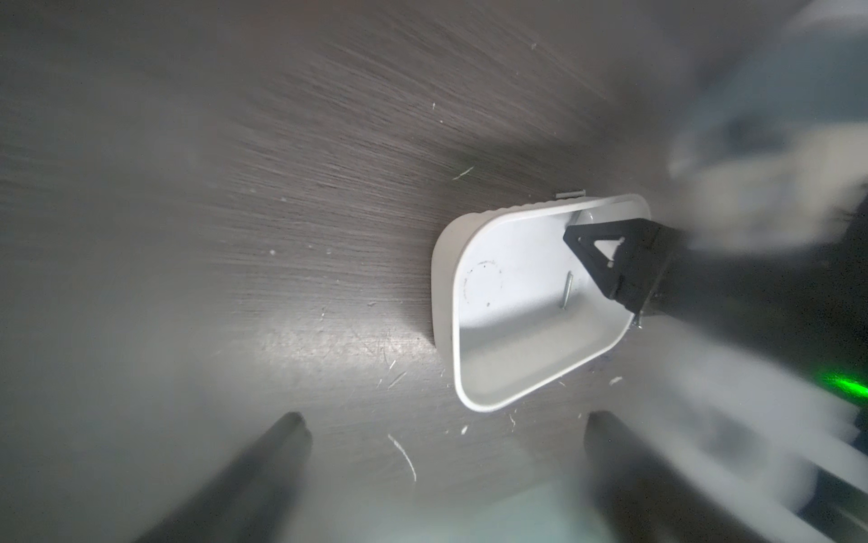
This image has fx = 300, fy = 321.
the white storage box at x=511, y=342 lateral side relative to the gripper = right
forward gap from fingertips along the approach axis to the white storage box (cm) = 19.6
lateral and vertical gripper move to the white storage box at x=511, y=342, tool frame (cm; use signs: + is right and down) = (8.0, 13.0)
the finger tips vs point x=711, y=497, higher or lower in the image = higher
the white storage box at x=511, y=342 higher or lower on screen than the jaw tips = higher
